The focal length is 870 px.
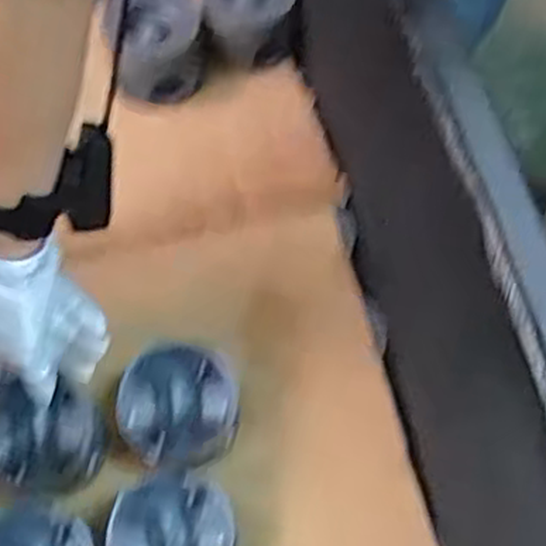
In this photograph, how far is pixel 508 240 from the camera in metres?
0.435

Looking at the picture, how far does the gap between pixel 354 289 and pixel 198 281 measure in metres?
0.135

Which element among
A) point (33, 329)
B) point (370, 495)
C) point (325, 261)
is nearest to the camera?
point (33, 329)

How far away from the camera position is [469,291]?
697 millimetres

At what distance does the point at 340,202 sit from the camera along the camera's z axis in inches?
31.15

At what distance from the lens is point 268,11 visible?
813mm

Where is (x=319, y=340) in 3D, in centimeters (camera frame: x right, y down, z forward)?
(3.9, 5.7, 73.4)

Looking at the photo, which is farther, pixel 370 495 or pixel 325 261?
pixel 325 261

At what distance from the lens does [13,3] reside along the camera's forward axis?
1.336 feet

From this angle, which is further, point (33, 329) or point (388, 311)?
point (388, 311)

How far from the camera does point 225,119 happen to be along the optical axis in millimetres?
831

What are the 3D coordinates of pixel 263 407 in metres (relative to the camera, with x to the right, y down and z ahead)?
(-0.008, 0.109, 0.704)

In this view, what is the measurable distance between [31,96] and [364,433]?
0.388 meters

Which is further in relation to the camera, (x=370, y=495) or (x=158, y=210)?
(x=158, y=210)

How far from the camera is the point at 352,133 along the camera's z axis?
0.807 meters

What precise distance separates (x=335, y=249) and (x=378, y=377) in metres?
0.122

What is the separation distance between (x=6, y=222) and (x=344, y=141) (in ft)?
1.204

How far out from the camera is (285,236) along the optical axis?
774mm

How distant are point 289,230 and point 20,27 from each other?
39.3cm

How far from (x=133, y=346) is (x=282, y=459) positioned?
0.154 metres

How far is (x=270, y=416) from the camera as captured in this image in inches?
27.64

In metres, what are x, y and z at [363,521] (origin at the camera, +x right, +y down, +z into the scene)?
(0.070, 0.193, 0.673)

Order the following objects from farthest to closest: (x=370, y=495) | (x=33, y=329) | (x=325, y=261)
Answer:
(x=325, y=261) → (x=370, y=495) → (x=33, y=329)
